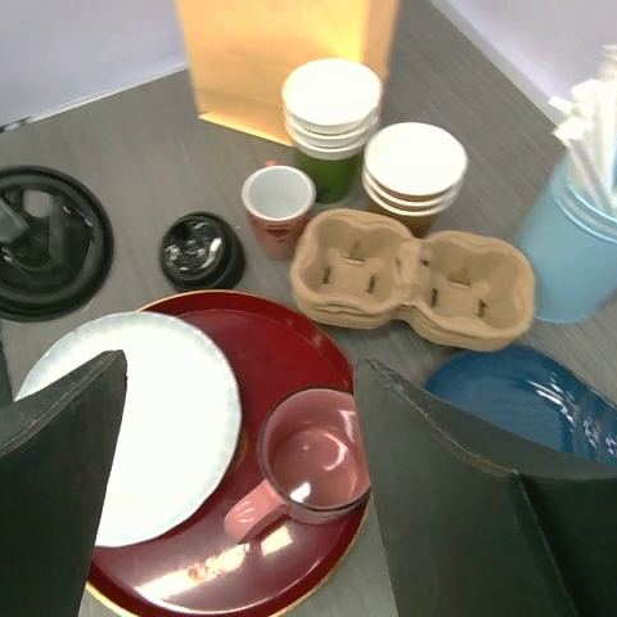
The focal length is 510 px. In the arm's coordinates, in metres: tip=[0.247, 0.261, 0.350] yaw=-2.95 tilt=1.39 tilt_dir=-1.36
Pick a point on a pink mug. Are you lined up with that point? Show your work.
Pink mug: pixel (310, 442)
Spot straight below the gripper: (261, 494)
Gap right in the image ≈ 0.041 m
Gap up in the image ≈ 0.058 m
Image right, in the arm's axes = (cos(yaw), sin(yaw)) = (cos(-2.95), sin(-2.95)) = (-0.982, -0.190)
Image up, in the arm's axes = (-sin(yaw), cos(yaw)) = (0.190, -0.982)
Move = gap right × image right + gap up × image up = 0.041 × (-0.982, -0.190) + 0.058 × (0.190, -0.982) = (-0.029, -0.065) m
Goal = tip + move = (0.247, 0.261) + (-0.029, -0.065) = (0.218, 0.196) m
Length of the move = √((-0.029)² + (-0.065)²) = 0.071 m
Lined up (within 0.02 m)? 0.071 ≥ 0.02, so no
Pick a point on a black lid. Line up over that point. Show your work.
Black lid: pixel (201, 250)
Spot straight below the gripper: (261, 494)
Gap right in the image ≈ -0.063 m
Gap up in the image ≈ 0.249 m
Image right, in the arm's axes = (cos(yaw), sin(yaw)) = (cos(-2.95), sin(-2.95)) = (-0.982, -0.190)
Image up, in the arm's axes = (-sin(yaw), cos(yaw)) = (0.190, -0.982)
Move = gap right × image right + gap up × image up = -0.063 × (-0.982, -0.190) + 0.249 × (0.190, -0.982) = (0.109, -0.233) m
Goal = tip + move = (0.247, 0.261) + (0.109, -0.233) = (0.356, 0.028) m
Length of the move = √(0.109² + (-0.233)²) = 0.257 m
Lined up before moving (within 0.02 m)? 0.257 ≥ 0.02, so no
